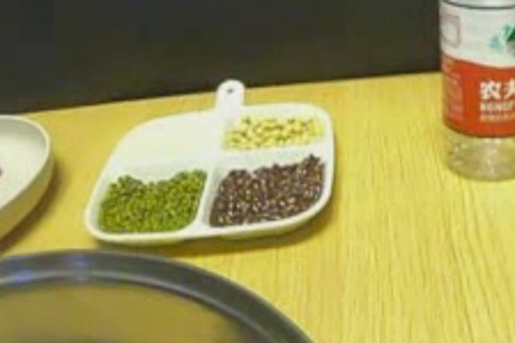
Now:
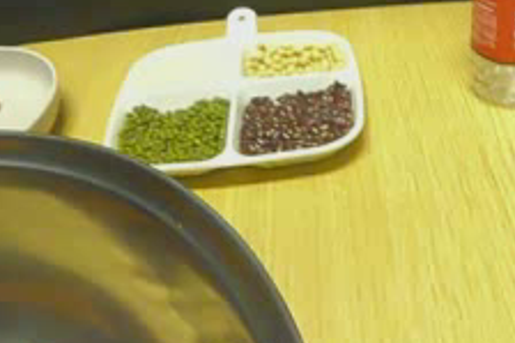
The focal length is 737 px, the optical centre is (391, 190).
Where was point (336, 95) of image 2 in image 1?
[309, 168]
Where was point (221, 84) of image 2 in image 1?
[202, 156]
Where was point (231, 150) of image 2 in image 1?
[201, 222]
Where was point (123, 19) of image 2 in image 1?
[118, 90]
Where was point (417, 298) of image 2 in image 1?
out of view
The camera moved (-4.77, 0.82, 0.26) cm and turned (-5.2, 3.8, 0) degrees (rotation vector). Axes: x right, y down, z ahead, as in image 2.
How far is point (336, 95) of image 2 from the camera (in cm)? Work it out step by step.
Same point in image 1: (309, 168)
Lens distortion: too large to triangulate
Depth ≈ 44.5 cm
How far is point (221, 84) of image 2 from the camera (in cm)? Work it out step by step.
Same point in image 1: (202, 156)
Lens distortion: too large to triangulate
Depth ≈ 46.6 cm
